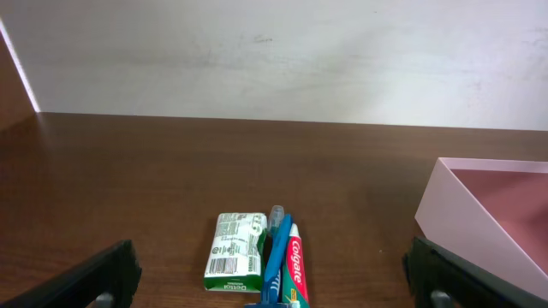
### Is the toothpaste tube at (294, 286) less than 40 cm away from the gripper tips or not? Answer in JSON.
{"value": true}

